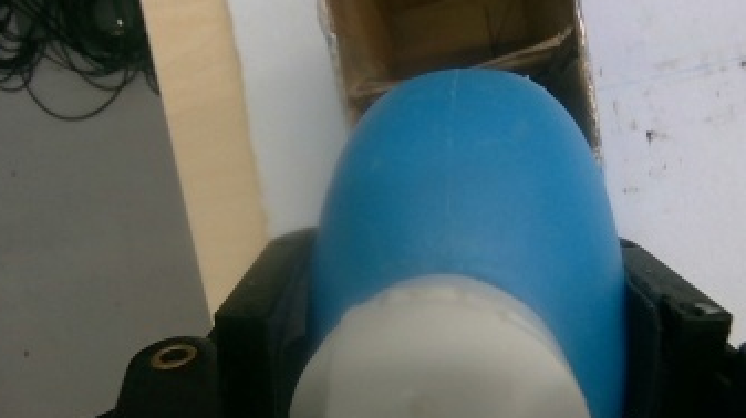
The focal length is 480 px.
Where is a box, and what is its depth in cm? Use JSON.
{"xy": [419, 18], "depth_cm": 36.2}
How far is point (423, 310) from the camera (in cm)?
6.3
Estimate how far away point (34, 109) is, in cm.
117.6
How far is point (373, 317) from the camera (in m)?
0.064
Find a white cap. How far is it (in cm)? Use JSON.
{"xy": [437, 410], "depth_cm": 5.7}
